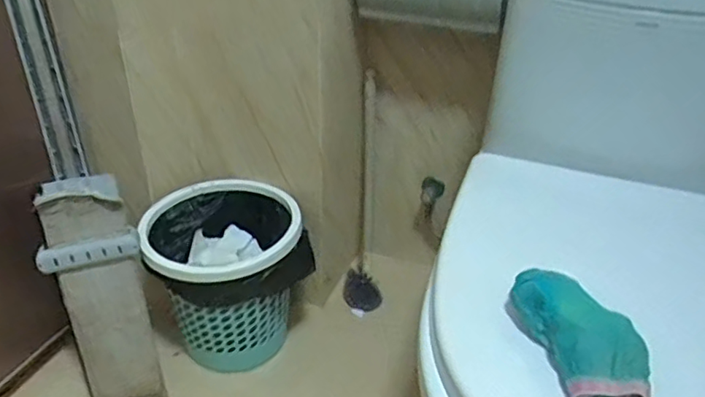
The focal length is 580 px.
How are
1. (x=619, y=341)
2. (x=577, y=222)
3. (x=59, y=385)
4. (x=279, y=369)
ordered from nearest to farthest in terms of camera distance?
(x=619, y=341) < (x=577, y=222) < (x=59, y=385) < (x=279, y=369)

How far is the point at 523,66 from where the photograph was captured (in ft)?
2.98

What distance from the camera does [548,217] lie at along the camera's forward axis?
0.87m

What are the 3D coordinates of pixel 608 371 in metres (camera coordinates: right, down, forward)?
(0.220, 0.149, 0.490)

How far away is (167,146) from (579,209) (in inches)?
27.59

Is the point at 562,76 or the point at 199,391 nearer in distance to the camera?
the point at 562,76

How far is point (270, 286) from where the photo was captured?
0.96 metres

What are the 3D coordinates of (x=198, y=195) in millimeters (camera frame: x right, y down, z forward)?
(-278, -4, 1049)

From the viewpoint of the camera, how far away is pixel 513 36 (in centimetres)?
87.0

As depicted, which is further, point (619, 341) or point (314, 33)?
point (314, 33)

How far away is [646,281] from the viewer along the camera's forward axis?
33.97 inches

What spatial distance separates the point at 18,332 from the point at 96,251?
308mm

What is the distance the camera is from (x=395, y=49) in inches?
42.10

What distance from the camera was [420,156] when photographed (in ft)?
3.79

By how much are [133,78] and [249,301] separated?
0.41m

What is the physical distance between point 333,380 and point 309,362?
0.217ft

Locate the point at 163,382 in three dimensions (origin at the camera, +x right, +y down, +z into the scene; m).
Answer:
(-0.318, 0.310, 0.976)

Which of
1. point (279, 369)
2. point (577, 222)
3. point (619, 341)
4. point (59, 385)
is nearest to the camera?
point (619, 341)

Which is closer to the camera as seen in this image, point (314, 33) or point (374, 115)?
point (314, 33)

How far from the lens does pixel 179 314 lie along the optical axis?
3.151ft

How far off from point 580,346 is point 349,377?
62.3 cm

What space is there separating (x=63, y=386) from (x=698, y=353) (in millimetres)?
1027

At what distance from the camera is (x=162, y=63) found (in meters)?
1.00
